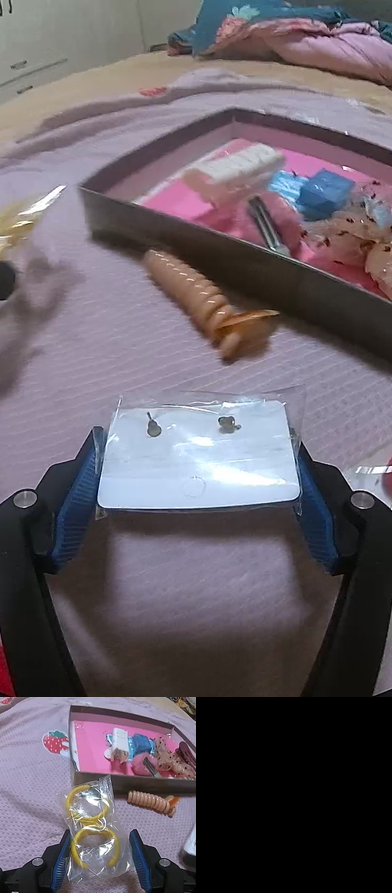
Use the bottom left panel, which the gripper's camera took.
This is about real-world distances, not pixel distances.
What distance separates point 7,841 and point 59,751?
16.3 centimetres

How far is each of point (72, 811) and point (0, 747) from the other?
20.8cm

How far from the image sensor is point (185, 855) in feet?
0.474

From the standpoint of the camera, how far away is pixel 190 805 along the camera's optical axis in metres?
0.222

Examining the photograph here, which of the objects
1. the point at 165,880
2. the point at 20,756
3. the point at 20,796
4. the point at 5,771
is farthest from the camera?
the point at 20,756

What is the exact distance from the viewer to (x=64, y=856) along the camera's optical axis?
9.1 cm

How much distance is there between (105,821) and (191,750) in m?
0.347

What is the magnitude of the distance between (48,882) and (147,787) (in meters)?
0.176

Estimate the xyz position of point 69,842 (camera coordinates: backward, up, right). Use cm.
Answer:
(-10.2, -3.4, -2.1)

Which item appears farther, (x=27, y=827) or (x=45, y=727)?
(x=45, y=727)

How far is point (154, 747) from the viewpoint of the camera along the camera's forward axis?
26.2 cm

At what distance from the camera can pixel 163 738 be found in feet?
0.873

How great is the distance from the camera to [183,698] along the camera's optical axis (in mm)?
1287

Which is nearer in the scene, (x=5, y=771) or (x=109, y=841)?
(x=109, y=841)

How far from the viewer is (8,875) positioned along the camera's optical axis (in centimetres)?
6.4

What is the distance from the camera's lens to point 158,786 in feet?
0.667

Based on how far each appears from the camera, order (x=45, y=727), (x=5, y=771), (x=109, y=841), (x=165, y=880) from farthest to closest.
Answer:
1. (x=45, y=727)
2. (x=5, y=771)
3. (x=109, y=841)
4. (x=165, y=880)

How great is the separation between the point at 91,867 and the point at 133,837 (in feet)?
0.123

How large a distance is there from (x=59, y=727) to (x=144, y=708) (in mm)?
396

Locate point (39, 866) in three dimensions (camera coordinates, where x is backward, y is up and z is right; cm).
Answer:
(-6.9, -3.8, -3.1)

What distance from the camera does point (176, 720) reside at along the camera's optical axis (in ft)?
1.726

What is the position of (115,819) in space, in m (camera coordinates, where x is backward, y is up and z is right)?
(-0.119, -0.019, 0.014)

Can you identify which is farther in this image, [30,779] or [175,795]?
[175,795]
